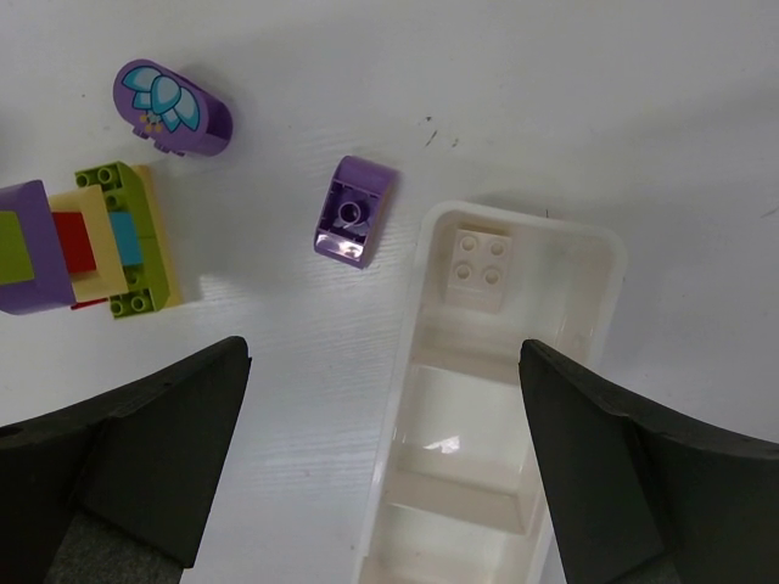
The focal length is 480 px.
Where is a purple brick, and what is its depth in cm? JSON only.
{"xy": [358, 195], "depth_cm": 27.9}
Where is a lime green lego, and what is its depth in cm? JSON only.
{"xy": [15, 258], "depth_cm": 21.1}
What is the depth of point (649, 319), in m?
0.284
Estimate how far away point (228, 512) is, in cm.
34.4
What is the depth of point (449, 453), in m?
0.311
